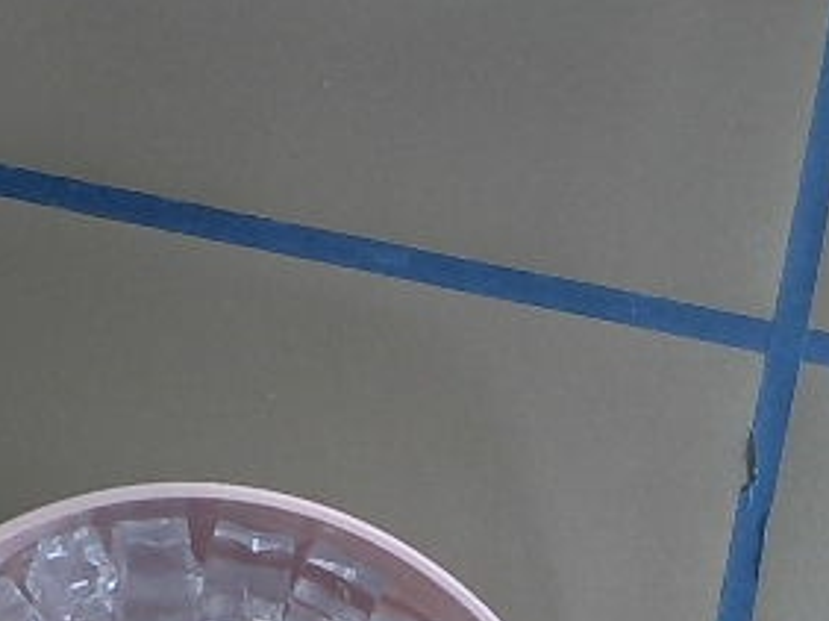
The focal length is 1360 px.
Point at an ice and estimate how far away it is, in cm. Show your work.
Location: (69, 575)
Edge pixels: (27, 576), (116, 576)
Apparent size = 116 - 27 = 89 px
Actual size ≈ 2.3 cm
Distance from the camera = focal length * actual size / apparent size = 1360 * 2.3 / 89 = 35.1 cm
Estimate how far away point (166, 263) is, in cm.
42.3
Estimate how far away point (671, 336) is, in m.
0.41
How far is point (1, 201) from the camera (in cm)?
42.6
